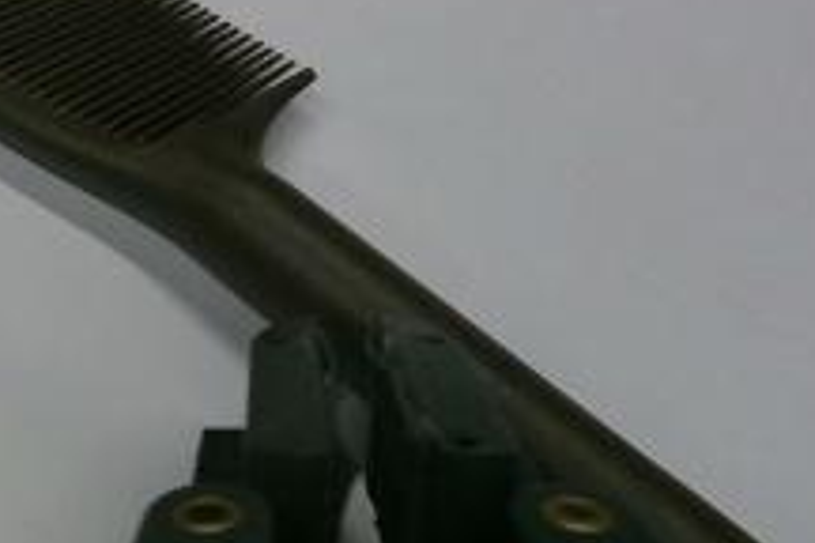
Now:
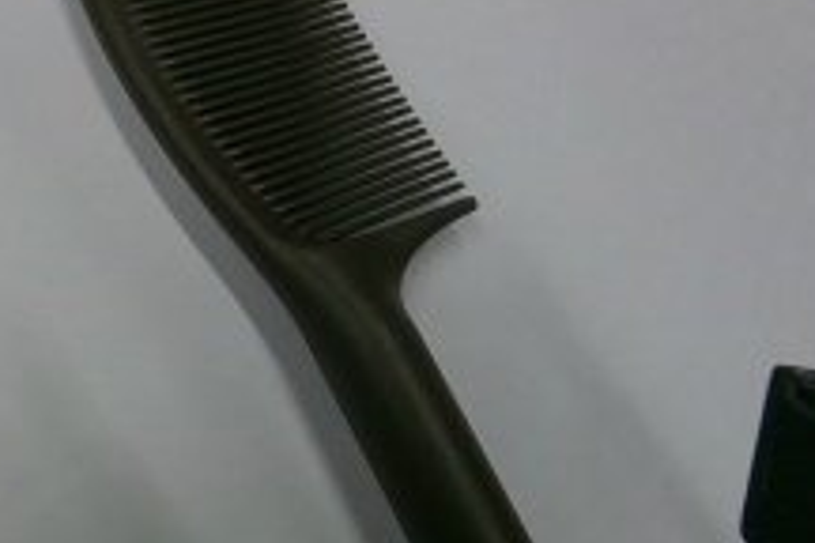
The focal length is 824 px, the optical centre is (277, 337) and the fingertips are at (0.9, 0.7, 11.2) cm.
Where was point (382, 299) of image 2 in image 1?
[238, 166]
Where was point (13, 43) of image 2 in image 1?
out of view
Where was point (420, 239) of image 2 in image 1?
[268, 116]
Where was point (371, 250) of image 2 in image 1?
[212, 130]
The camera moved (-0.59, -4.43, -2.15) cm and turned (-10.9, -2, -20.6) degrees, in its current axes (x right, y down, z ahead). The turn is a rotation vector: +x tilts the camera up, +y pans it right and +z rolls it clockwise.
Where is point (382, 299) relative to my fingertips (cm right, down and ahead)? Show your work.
In image 1: (238, 166)
Lens distortion: small
Without the rotation = (238, 166) rotated by (10.9, 2, 20.6) degrees = (360, -1)
Disparity in y = -1 - 299 = -300 px
Pixels from centre = -1 - 337 = -338 px
Depth = (focal length · move down - pixels from centre · move ahead) / disparity = (824 · (-4.43) - (-338) · (-2.15)) / (-300) = (-3650.32 - 726.7) / (-300) = -4377.02 / (-300) = 14.6 cm
Right of the camera = (x - centre x) · depth / focal length = (382 - 277) · 14.6 / 824 = 1.9 cm
Down from the camera = (y - centre y) · depth / focal length = (299 - 337) · 14.6 / 824 = -0.7 cm
From the fingertips = (right, down, depth) - fingertips = (1.9, -0.7, 14.6) - (0.9, 0.7, 11.2) = (1.0, -1.4, 3.4) cm
Between the fingers? no
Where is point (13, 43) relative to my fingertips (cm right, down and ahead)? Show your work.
In image 1: out of view, so can't triangulate
Depth by eye ≈ 15.4 cm
Right of the camera = (x - centre x) · depth / focal length = (13 - 277) · 15.4 / 824 = -4.9 cm
Down from the camera = (y - centre y) · depth / focal length = (43 - 337) · 15.4 / 824 = -5.5 cm
From the fingertips = (right, down, depth) - fingertips = (-4.9, -5.5, 15.4) - (0.9, 0.7, 11.2) = (-5.8, -6.2, 4.2) cm
Between the fingers? no
